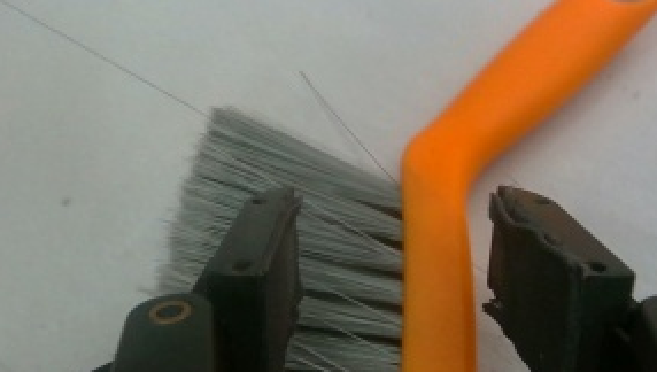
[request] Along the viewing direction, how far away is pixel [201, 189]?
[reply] I'd estimate 154 millimeters.
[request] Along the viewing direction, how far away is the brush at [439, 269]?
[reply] I'd estimate 103 millimeters.
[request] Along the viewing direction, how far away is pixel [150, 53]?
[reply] I'd estimate 182 millimeters.
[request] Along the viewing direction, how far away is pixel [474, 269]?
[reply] I'd estimate 116 millimeters.
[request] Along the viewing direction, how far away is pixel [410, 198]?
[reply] I'd estimate 121 millimeters.
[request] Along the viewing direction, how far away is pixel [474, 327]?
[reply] I'd estimate 97 millimeters.
